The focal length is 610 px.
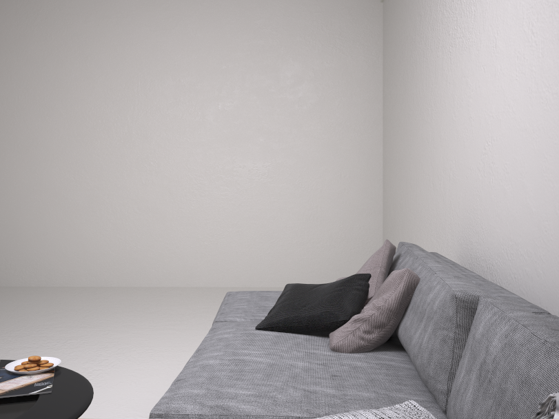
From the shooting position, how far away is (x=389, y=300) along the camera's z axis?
2137 mm

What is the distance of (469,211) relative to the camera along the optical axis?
2766mm

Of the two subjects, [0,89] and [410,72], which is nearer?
[410,72]

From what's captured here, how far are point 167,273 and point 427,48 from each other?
3775 millimetres

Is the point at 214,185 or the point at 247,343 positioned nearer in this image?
the point at 247,343

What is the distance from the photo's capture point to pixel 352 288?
96.8 inches

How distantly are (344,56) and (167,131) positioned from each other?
6.50 ft

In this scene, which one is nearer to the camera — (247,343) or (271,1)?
(247,343)

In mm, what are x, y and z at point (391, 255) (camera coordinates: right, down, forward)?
(509, 208, 2764)

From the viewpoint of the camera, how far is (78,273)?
21.3 ft

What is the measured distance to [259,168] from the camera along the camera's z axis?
20.8ft

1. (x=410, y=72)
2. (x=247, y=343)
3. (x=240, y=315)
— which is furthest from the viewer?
(x=410, y=72)

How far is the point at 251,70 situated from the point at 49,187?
2454mm

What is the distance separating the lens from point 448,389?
1588 millimetres

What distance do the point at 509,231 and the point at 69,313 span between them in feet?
12.9

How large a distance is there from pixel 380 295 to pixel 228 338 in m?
0.60

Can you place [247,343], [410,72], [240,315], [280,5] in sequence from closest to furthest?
[247,343], [240,315], [410,72], [280,5]

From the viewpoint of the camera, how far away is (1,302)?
220 inches

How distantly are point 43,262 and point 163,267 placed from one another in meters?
1.29

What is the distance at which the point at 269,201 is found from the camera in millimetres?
6343

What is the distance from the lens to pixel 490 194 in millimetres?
2439

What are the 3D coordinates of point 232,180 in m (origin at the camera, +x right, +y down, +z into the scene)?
(-0.49, -0.30, 6.36)

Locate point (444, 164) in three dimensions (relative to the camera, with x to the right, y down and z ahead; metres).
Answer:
(0.89, -0.24, 3.29)
